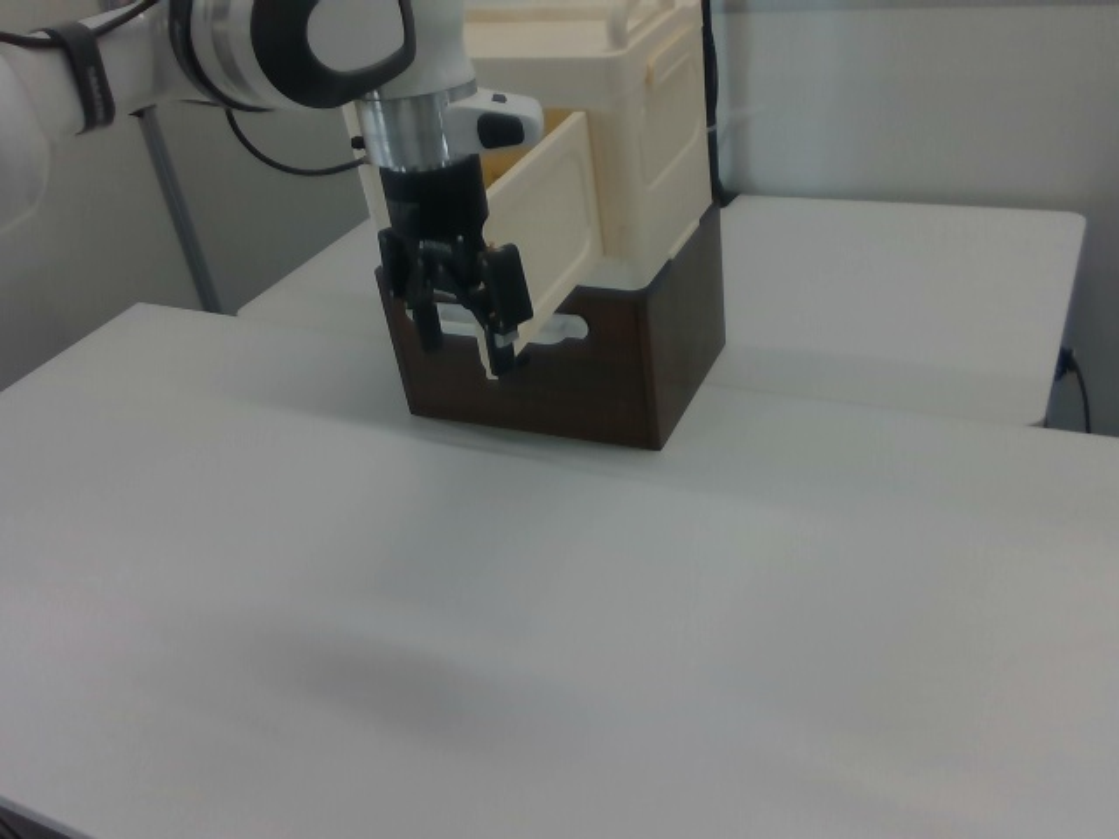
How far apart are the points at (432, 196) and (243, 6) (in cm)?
18.1
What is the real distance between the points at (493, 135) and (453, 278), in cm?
11.3
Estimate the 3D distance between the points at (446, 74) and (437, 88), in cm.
1.2
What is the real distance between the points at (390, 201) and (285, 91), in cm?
14.0
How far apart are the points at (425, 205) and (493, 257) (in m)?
0.062
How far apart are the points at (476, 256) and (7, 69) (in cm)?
33.3
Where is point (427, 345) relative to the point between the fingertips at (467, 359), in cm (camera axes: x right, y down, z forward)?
-3.6, -1.3, 2.3
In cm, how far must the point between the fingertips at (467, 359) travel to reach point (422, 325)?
5.0
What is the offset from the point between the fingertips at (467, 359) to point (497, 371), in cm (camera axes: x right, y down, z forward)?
2.7, 1.2, -4.2
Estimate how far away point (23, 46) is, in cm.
62.9
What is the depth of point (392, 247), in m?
0.854
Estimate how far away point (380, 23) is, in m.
0.668
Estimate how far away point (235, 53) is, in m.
0.657
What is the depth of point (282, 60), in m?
0.643
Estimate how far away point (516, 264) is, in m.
0.782
